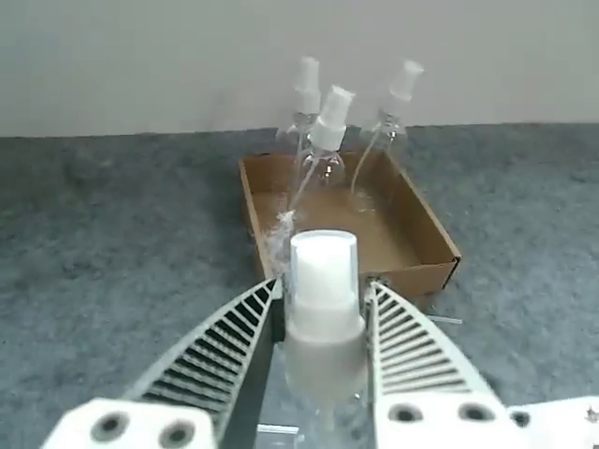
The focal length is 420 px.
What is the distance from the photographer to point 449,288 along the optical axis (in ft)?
1.10

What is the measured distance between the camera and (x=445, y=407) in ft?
0.24

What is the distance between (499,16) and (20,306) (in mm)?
529

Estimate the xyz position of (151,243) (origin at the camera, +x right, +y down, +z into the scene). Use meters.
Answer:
(-0.119, 0.017, 0.342)

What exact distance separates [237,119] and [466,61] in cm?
27.6

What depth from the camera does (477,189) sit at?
1.417ft

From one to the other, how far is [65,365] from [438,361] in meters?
0.26

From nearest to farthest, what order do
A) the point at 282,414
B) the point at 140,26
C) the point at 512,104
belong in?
the point at 282,414
the point at 140,26
the point at 512,104

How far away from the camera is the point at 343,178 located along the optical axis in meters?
0.42

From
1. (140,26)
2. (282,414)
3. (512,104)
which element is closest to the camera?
(282,414)

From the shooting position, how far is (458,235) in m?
0.38

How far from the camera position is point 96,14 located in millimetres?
389

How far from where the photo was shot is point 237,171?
419 mm

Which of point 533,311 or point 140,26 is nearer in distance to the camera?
point 533,311

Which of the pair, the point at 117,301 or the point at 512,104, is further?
the point at 512,104

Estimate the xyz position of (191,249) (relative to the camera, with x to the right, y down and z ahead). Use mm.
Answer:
(-86, 21, 341)

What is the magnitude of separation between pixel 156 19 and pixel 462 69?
344 mm

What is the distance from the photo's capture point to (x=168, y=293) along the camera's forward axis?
30.9 cm

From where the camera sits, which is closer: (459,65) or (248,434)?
(248,434)

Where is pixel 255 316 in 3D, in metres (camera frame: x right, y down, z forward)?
(-0.012, 0.025, 0.113)

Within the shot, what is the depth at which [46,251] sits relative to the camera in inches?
12.87

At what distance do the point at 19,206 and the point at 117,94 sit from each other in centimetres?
15.6

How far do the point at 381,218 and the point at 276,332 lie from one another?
0.28 m
